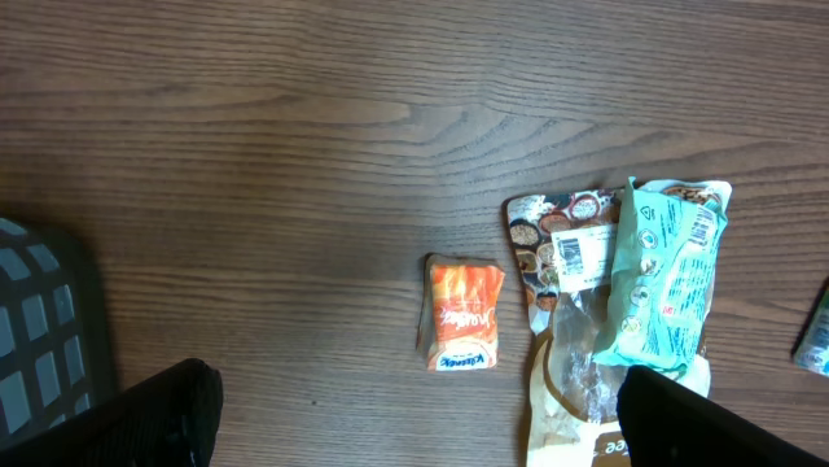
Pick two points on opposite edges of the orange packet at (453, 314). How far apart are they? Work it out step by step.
Actual size ≈ 5.0 cm
Endpoints: (421, 312), (495, 318)
Size in pixels = √((495 - 421)² + (318 - 312)²) = 74 px
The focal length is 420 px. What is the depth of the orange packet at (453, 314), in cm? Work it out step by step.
Depth = focal length · actual size / size in pixels = 420 · 5.0 / 74 = 28.4 cm
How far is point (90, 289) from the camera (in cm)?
27.6
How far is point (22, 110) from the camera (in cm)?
27.0
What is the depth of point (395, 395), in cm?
31.3
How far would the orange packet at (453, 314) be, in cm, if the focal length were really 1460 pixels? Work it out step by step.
Depth = focal length · actual size / size in pixels = 1460 · 5.0 / 74 = 98.6 cm
